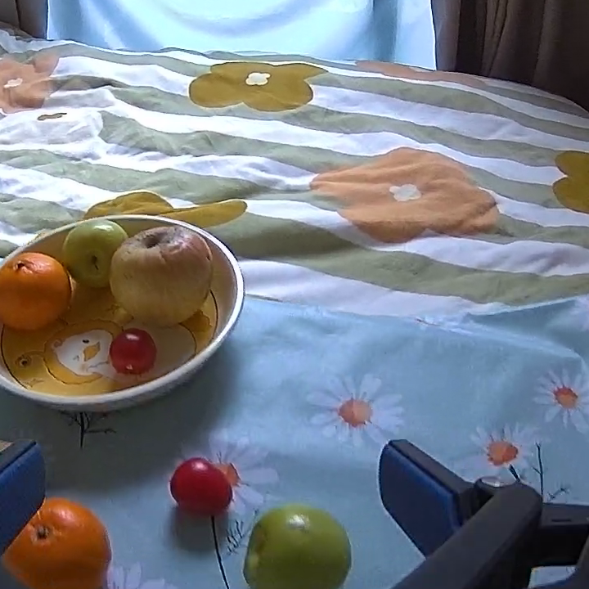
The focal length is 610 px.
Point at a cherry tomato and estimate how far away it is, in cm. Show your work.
Position in the image: (201, 489)
Endpoints: (171, 477), (232, 497)
Span in pixels = sqrt((232 - 171)^2 + (497 - 477)^2) = 64 px
Actual span: about 3.6 cm
Depth = focal length * actual span / span in pixels = 610 * 3.6 / 64 = 34.3 cm
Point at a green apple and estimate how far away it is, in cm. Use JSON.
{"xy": [297, 559], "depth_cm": 26.6}
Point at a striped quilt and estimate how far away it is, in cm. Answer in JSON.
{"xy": [356, 186], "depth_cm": 91.8}
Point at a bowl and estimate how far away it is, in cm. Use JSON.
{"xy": [56, 367], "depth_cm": 42.1}
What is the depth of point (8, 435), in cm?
38.7
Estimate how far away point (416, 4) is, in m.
1.45
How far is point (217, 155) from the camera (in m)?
1.03
